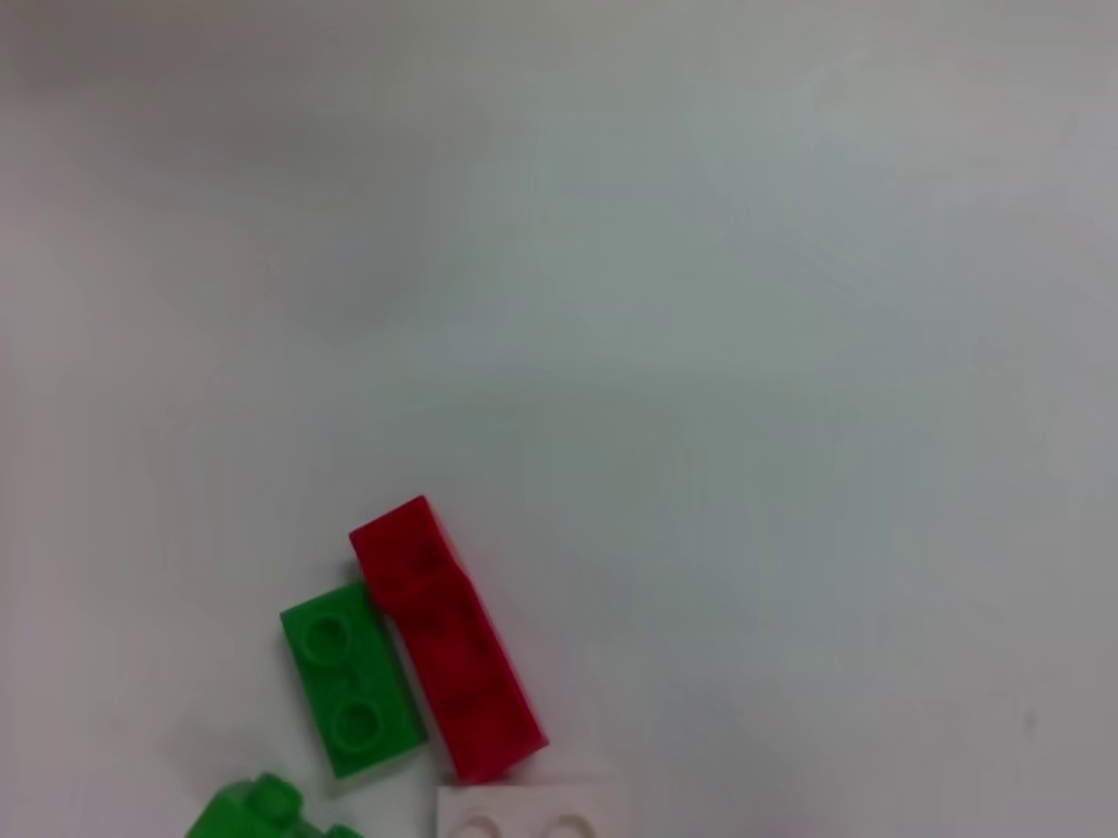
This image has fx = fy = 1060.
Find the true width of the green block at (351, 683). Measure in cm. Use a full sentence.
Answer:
Side to side, the width of the green block at (351, 683) is about 1.7 cm.
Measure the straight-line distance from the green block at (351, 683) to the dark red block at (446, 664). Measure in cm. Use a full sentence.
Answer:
The green block at (351, 683) and the dark red block at (446, 664) sit about 1.6 cm from each other.
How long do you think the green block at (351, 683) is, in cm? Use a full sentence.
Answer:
From one end to the other, the green block at (351, 683) is roughly 3.0 cm.
